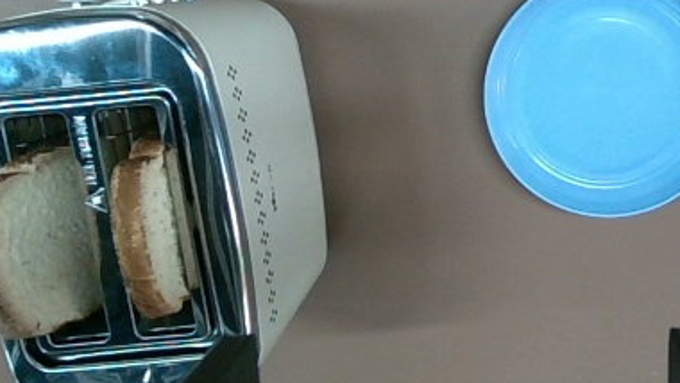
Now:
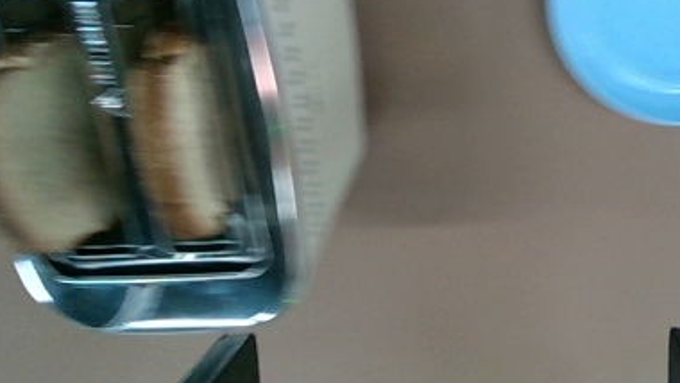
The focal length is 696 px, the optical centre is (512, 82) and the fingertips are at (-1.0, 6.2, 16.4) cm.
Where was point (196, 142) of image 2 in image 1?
[165, 229]
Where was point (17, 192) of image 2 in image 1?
[10, 278]
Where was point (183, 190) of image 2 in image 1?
[151, 269]
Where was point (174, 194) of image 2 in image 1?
[143, 272]
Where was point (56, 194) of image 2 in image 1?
[44, 283]
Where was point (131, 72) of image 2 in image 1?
[114, 170]
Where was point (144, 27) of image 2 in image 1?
[131, 139]
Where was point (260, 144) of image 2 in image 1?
[221, 235]
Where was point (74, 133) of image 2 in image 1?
[64, 230]
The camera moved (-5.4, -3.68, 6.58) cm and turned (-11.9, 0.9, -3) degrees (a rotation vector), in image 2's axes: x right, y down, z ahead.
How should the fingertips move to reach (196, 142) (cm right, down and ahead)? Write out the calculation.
Same point in image 1: (165, 229)
Lens distortion: small
Without the rotation = (165, 229) rotated by (11.9, -0.9, 3) degrees = (155, 65)
Shift in y = 65 − 142 = -77 px
Pixels from centre = 65 − 82 = -17 px
Depth = (focal length × move down − pixels from centre × move ahead) / shift = (696 × (-3.68) − (-17) × 6.58) / (-77) = (-2561.28 − (-111.86)) / (-77) = -2449.42 / (-77) = 31.8 cm
Right of the camera = (x − centre x) × depth / focal length = (196 − 512) × 31.8 / 696 = -14.4 cm
Down from the camera = (y − centre y) × depth / focal length = (142 − 82) × 31.8 / 696 = 2.7 cm
Offset = (right, down, depth) − fingertips = (-14.4, 2.7, 31.8) − (-1.0, 6.2, 16.4) = (-13.4, -3.5, 15.4) cm
If I closed now, would that point be between the fingertips? no
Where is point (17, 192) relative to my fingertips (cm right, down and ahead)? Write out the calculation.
Same point in image 1: (10, 278)
Lens distortion: small
Without the rotation = (10, 278) rotated by (11.9, -0.9, 3) degrees = (4, 104)
Shift in y = 104 − 192 = -88 px
Pixels from centre = 104 − 82 = 22 px
Depth = (focal length × move down − pixels from centre × move ahead) / shift = (696 × (-3.68) − 22 × 6.58) / (-88) = (-2561.28 − 144.76) / (-88) = -2706.04 / (-88) = 30.8 cm
Right of the camera ≈ -22.2 cm
Down from the camera ≈ 4.9 cm
Offset = (right, down, depth) − fingertips = (-22.2, 4.9, 30.8) − (-1.0, 6.2, 16.4) = (-21.2, -1.3, 14.4) cm
If I closed now, would that point be between the fingertips? no
